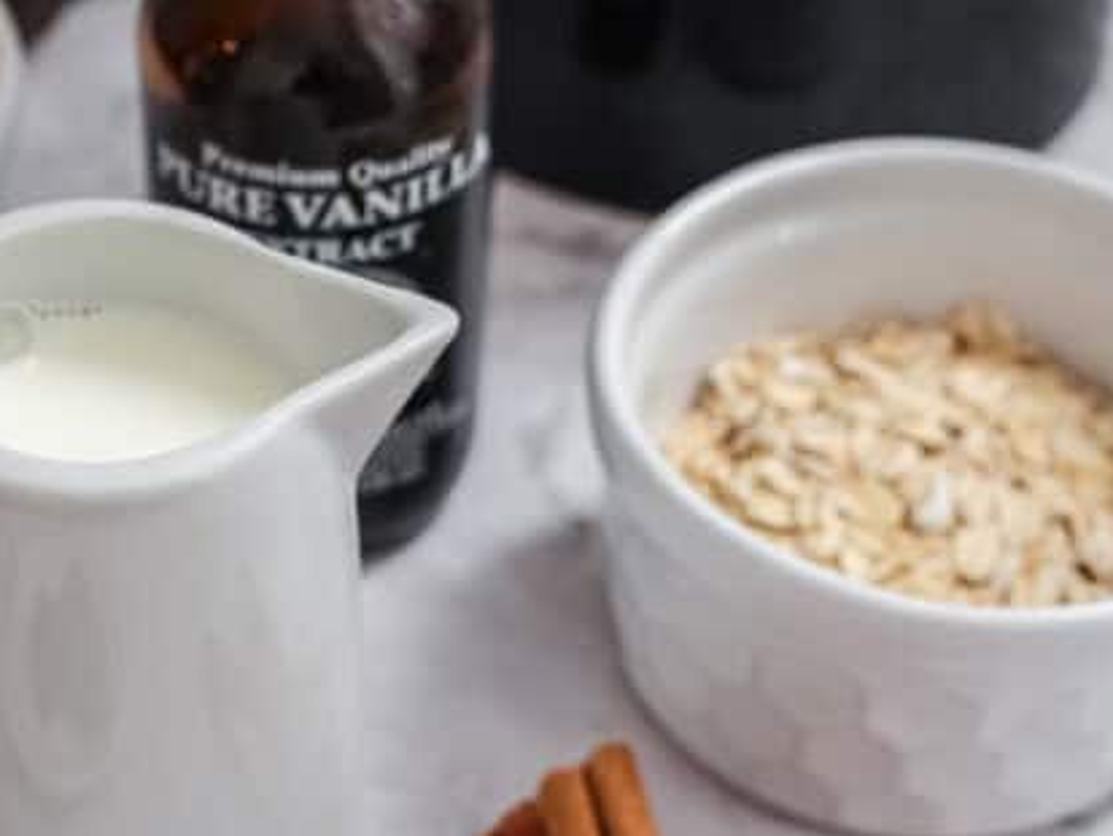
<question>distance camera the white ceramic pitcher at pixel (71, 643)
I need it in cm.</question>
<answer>Roughly 49.2 centimeters.</answer>
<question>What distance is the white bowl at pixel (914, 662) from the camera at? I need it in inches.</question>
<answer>Looks like 21.1 inches.</answer>
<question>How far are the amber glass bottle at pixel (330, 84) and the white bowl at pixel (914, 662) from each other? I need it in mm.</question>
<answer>Around 98 millimeters, point to point.</answer>
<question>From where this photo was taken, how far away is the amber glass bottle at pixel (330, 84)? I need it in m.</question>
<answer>About 0.553 meters.</answer>
